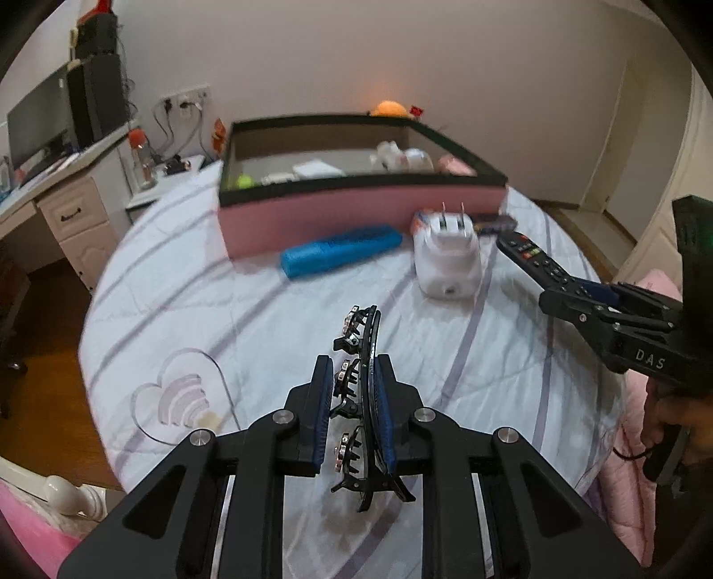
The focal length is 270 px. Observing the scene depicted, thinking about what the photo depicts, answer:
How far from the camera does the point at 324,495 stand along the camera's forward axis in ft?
0.33

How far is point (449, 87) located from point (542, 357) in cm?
158.1

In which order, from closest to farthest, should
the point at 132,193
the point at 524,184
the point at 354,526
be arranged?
the point at 354,526, the point at 132,193, the point at 524,184

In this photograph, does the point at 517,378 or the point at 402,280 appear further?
the point at 402,280

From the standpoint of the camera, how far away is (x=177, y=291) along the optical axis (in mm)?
173

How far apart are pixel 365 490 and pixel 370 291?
0.13 metres

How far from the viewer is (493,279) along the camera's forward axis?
21.1 centimetres

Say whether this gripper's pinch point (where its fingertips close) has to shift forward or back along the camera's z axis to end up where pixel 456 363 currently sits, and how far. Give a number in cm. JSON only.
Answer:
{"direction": "forward", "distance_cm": 2.6}

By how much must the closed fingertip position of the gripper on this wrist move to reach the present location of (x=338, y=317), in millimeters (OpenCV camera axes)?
(-7, -19, 43)

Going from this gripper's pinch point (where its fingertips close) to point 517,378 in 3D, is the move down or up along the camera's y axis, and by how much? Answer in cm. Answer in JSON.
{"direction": "down", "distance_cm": 2.1}

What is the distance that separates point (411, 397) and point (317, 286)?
0.393 feet

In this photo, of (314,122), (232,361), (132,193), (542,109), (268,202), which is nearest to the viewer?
(232,361)

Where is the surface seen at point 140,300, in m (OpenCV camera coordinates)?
(-0.159, 0.006, 0.164)

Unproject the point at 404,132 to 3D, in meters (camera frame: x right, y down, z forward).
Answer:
(0.089, -0.262, 0.389)

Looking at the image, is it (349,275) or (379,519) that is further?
(349,275)

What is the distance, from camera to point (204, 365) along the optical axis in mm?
139

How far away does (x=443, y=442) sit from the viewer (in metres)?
0.06

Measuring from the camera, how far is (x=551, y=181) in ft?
6.10

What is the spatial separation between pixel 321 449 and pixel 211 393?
9.3 cm

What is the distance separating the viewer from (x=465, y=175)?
22.1 centimetres

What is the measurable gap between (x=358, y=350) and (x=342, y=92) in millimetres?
1359

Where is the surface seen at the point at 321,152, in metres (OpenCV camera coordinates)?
(-0.041, -0.203, 0.360)

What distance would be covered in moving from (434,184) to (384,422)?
0.672 feet

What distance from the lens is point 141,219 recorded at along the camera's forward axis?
239 millimetres

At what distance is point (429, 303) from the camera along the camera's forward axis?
188mm

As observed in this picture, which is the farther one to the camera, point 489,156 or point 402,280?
point 489,156

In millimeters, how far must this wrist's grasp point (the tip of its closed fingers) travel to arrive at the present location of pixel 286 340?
47
